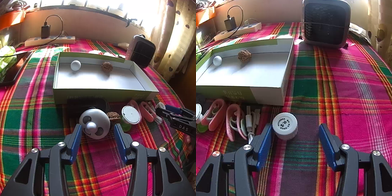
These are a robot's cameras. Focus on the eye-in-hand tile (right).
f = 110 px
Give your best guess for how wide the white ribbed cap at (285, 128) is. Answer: 2.6cm
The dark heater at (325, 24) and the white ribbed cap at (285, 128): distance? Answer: 22.8cm
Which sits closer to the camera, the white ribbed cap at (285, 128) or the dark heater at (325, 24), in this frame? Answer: the white ribbed cap
